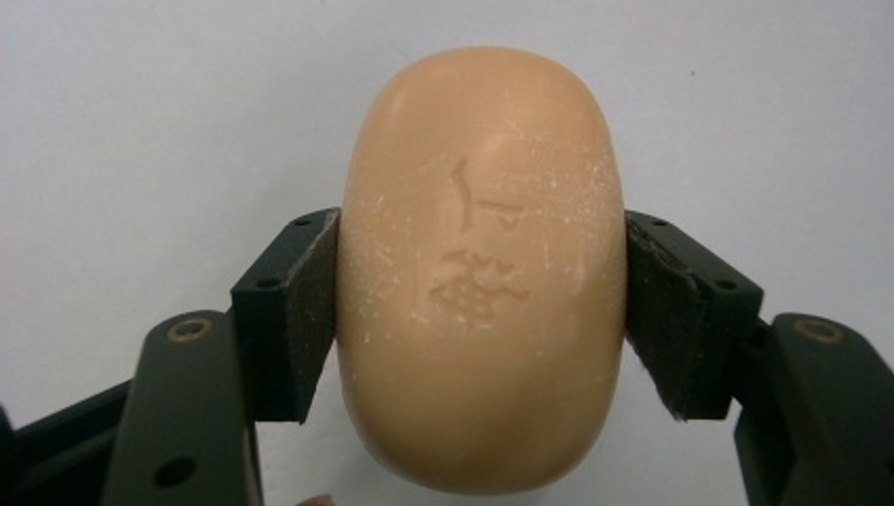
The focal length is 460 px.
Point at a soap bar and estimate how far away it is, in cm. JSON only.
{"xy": [481, 268], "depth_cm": 8.2}
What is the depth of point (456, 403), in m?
0.080
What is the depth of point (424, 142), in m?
0.090
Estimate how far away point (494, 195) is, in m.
0.085
